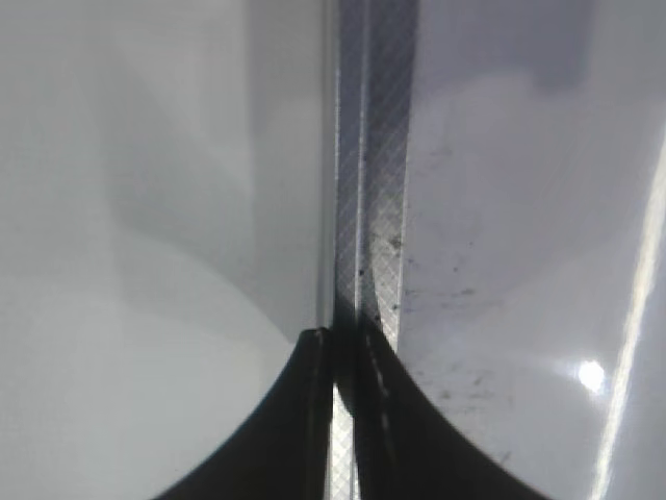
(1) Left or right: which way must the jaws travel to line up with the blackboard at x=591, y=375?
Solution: Right.
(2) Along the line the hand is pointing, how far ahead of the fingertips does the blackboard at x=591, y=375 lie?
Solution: 1.1 centimeters.
